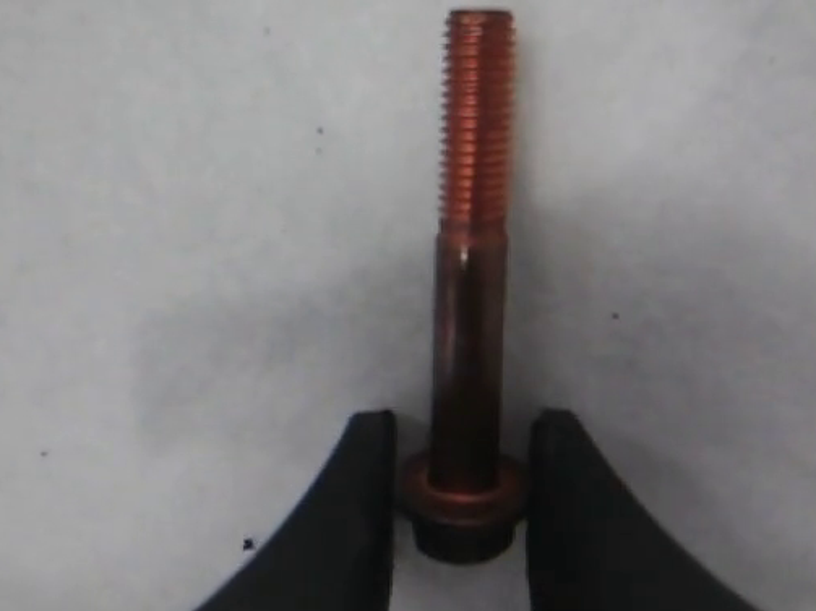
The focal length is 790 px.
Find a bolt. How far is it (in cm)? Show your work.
Pixel: (469, 245)
Edges: (462, 10), (462, 563)
Apparent size = 563 - 10 = 553 px
True size ~ 6.9 cm
Depth = focal length * true size / apparent size = 790 * 6.9 / 553 = 9.9 cm
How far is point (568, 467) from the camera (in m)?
0.096
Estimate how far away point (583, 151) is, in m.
0.112
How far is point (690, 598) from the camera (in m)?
0.071
